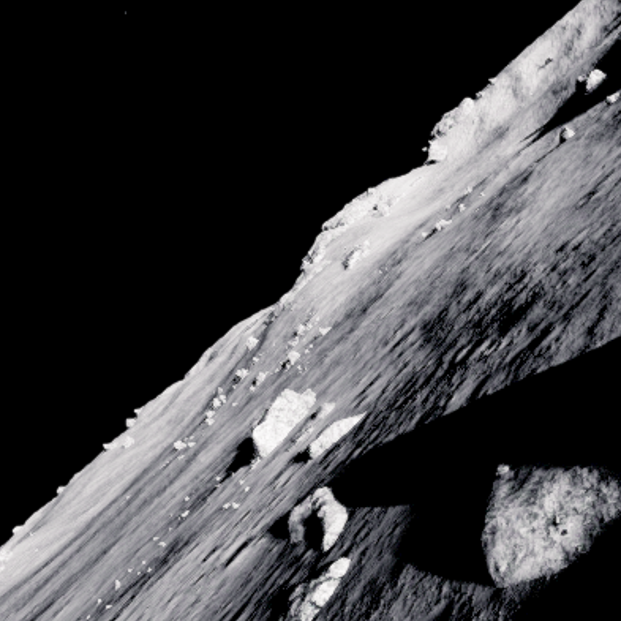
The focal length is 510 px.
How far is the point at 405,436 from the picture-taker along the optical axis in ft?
52.0

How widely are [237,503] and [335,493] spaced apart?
11.9 m

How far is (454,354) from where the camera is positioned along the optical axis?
20.2m

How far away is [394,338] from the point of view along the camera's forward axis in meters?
35.1

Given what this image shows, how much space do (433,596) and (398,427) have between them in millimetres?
9850

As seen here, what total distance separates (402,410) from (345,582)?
30.8 feet

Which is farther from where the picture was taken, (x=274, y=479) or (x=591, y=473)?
(x=274, y=479)

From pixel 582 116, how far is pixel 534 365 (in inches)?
2963

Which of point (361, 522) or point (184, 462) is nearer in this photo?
point (361, 522)

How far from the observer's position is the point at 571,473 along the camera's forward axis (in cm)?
684

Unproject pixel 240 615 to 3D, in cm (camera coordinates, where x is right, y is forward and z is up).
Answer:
(-198, 1340, -870)

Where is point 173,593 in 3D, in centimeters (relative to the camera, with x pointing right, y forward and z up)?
(-580, 2028, -1202)

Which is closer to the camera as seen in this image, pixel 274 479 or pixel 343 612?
pixel 343 612

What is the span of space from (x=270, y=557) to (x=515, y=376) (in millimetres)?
9729

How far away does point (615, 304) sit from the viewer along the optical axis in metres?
12.2

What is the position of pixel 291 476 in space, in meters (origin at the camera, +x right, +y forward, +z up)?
(-0.87, 22.96, -7.90)

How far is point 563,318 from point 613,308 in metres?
2.26

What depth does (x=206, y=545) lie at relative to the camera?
2294cm

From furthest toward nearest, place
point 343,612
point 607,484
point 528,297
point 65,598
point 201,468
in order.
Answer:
point 201,468 → point 65,598 → point 528,297 → point 343,612 → point 607,484

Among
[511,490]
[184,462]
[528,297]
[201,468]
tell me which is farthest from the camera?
[184,462]

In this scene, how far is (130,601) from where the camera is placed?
2401 cm

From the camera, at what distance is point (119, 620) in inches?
885

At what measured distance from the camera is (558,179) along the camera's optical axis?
41564 mm
